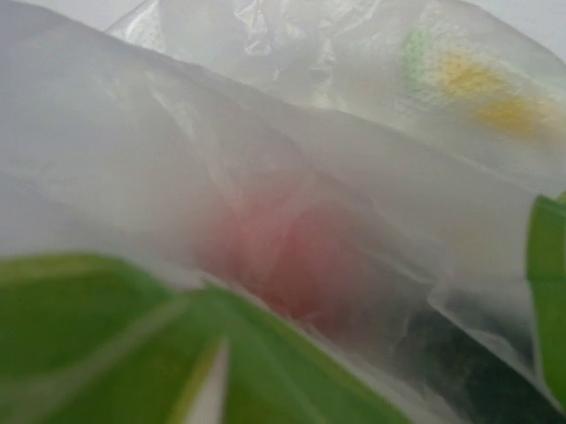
How far off is the spot at [172, 219] from whoever took this picture (cm)?
Answer:
~20.2 centimetres
Depth of the spot at [171, 134] from the viewer (cm)?
Answer:
~21.5 centimetres
How far from the camera would you say the spot at [95, 45] is (cm)?
Answer:
~21.9 centimetres
Give the 3D distance separating the spot at [70, 134] and the spot at [171, 134]. (Unit: cm)
Answer:
~6.7 centimetres
How far away from the viewer does the spot at [21, 28] sit (cm)?
Answer:
~22.5 centimetres
What's the camera's distance to the spot at [135, 201] (cm)?
Answer:
~20.6 centimetres
